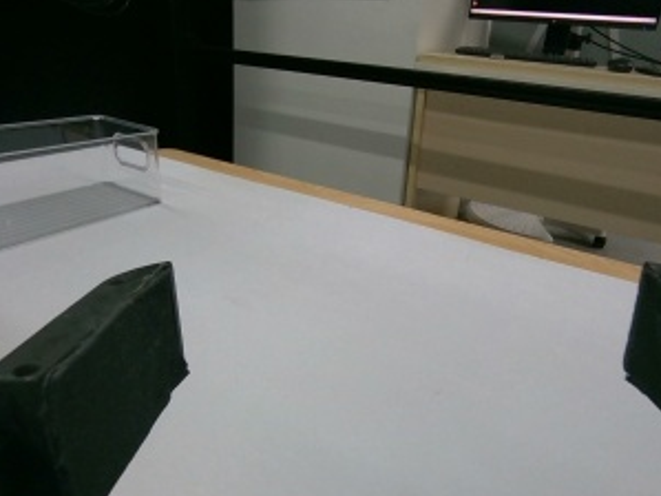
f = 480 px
Q1. Going by depth from the camera, is the point at (427, 178) the nearer one relative to the point at (63, 184)?
A1. No.

Q2. The point at (275, 222): less than 1 m from camera?
A2. Yes.

Q3. depth of the point at (131, 29)
I need it in metres. A rough figure will do. Tell me briefly.
A3. Around 1.4 m.

Q4. Compute the depth of the point at (127, 111) in camera coordinates. I need it in metres. A rough figure will do. Answer in a sentence.
A4. I'd say 1.5 m.

Q5. How far back from the lens is the point at (452, 25) (metres)? A rough figure will do. Answer in a sentence.
A5. It's roughly 1.6 m from the lens.

Q6. Give me the range from the camera to the point at (443, 120). I need it in metres. A rough figure will do. Answer in a sentence.
A6. The camera is 1.5 m from the point at (443, 120).

Q7. Quick check: how far is the point at (127, 111) from the point at (443, 120) (metres)? A rough figure will do. Answer in a sentence.
A7. It's about 1.0 m.

Q8. what is distance between the point at (452, 25) and the point at (275, 222)
I need it in metres. A rough figure will do. Tell me briefly.
A8. Straight line: 1.4 m.

